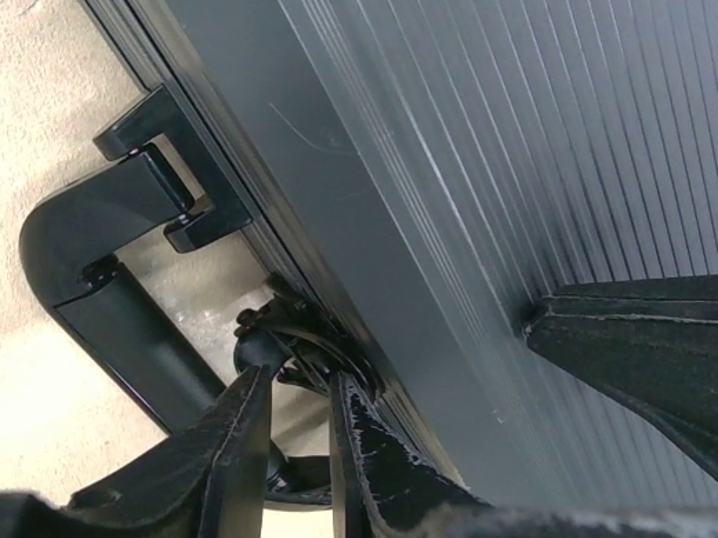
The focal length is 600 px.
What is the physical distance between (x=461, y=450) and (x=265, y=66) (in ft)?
0.306

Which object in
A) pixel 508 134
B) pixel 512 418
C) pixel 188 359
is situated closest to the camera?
pixel 508 134

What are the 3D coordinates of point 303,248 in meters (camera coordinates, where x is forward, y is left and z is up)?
(0.122, 0.012, 0.004)

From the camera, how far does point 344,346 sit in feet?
0.487

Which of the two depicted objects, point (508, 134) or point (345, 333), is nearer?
point (508, 134)

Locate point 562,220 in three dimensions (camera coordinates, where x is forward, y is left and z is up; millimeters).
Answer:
(123, -41, 10)

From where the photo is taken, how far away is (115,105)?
0.546ft

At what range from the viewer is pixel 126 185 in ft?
0.448

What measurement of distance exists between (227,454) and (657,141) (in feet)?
0.358

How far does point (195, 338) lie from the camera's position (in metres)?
0.195

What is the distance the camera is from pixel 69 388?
180mm

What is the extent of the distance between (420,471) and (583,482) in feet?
0.280

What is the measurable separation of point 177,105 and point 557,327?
0.091 m

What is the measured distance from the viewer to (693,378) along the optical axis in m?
0.103

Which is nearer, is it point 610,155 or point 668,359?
point 668,359

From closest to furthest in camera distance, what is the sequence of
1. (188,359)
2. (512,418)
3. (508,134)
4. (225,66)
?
(225,66)
(508,134)
(512,418)
(188,359)

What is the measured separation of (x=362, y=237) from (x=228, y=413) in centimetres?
4.0

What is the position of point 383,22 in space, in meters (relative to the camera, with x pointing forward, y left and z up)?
(0.092, -0.004, 0.038)

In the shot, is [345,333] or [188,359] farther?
[188,359]

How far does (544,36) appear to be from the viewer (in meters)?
0.108

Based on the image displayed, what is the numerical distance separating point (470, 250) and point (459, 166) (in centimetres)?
1.6

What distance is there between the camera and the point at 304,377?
16.8 cm

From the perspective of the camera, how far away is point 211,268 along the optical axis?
7.54 inches
